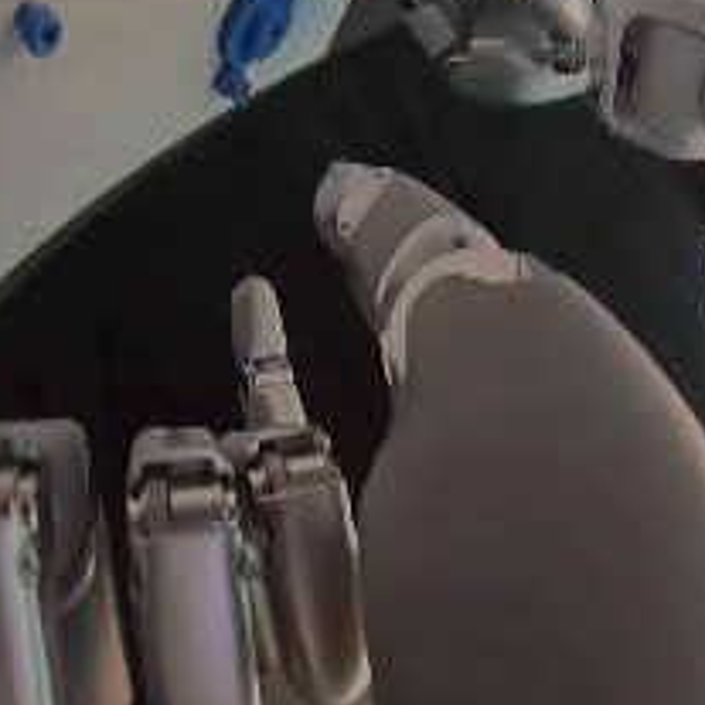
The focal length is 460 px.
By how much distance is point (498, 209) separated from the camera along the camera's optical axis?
1085mm

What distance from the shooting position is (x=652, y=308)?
55.15 inches

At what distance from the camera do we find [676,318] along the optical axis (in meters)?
1.488

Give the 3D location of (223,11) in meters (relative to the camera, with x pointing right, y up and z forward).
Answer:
(-0.079, 0.163, 0.243)

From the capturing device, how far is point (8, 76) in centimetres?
13.7

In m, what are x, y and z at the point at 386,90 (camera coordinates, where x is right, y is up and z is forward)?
(0.073, 0.485, 0.998)

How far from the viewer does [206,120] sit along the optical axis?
12.54 inches

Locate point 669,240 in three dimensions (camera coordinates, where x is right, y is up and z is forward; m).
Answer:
(1.361, 0.409, 1.680)

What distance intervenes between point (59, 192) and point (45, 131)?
0.046 metres

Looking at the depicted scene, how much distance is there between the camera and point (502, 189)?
1.127 meters

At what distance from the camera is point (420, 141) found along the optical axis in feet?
3.286

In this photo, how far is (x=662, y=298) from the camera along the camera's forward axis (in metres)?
1.468

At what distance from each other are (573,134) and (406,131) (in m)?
0.877

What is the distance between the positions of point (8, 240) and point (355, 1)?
0.336m

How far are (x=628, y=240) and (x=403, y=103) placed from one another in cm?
98.3

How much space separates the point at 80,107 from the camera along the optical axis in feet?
0.634

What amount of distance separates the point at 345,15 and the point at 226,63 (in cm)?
17.5
